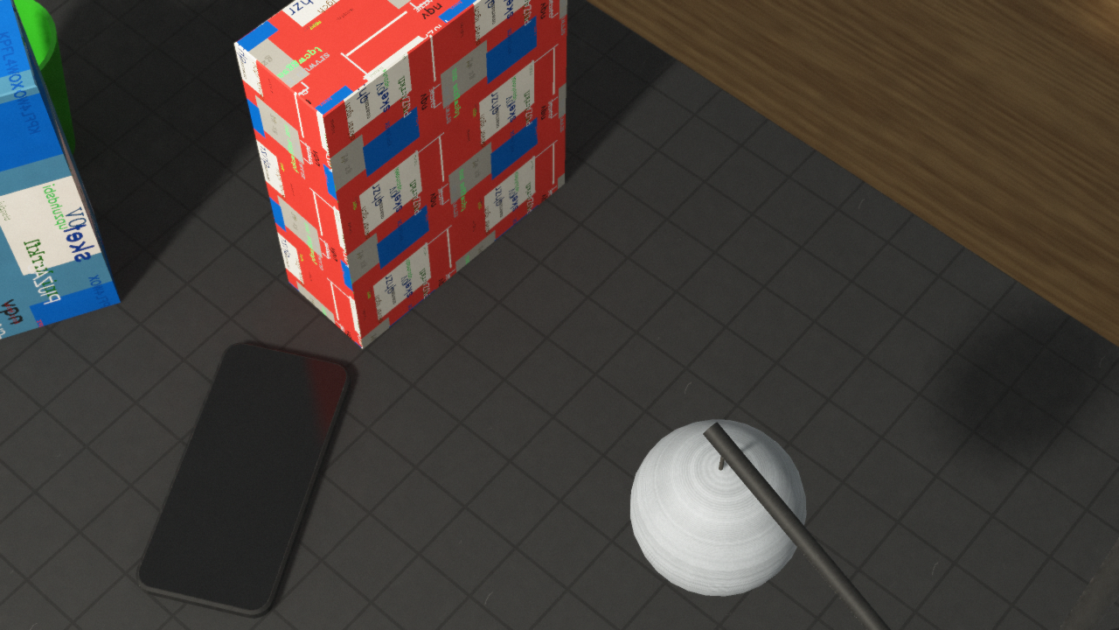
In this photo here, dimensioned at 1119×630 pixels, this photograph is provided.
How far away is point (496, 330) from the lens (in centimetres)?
99.9

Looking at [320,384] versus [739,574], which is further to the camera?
[320,384]

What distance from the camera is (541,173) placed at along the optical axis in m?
1.02

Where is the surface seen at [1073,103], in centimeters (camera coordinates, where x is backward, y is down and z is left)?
(-216.9, -26.0, -63.3)

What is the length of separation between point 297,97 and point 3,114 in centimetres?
14.9

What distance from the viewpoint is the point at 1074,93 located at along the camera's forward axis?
2178mm

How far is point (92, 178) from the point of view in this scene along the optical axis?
3.456 feet

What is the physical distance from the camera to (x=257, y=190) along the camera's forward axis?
104.9 cm

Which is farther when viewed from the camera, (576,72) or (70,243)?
(576,72)

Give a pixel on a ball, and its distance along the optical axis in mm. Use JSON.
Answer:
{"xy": [713, 511], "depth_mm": 637}

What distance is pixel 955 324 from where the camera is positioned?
100.3 cm

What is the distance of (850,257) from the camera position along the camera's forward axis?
1026mm

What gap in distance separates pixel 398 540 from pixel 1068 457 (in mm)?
366

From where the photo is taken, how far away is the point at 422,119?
34.70 inches

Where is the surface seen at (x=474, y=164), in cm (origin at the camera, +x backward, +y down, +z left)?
(-95.2, -8.1, 4.6)

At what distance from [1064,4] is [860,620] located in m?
1.80

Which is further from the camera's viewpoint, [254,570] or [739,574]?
[254,570]

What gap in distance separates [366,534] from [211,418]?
109 mm
